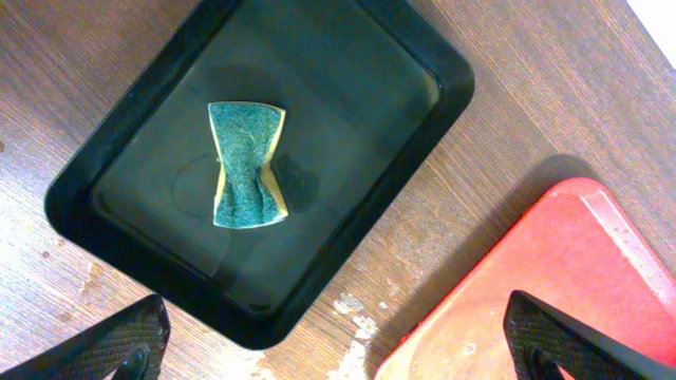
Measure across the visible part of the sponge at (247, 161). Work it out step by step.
Physical size ≈ 9.3 cm
Opposite edges: (246, 102), (249, 228)
Size in the image = √((249 - 246)² + (228 - 102)²) = 126 px
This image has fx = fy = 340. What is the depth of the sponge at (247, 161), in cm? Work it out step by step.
Depth = focal length × physical size / size in the image = 340 × 9.3 / 126 = 25.1 cm
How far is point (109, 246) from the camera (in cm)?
24.2
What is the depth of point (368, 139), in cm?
28.8
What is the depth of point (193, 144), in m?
0.261
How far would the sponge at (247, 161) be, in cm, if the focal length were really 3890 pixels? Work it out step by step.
Depth = focal length × physical size / size in the image = 3890 × 9.3 / 126 = 287.1 cm
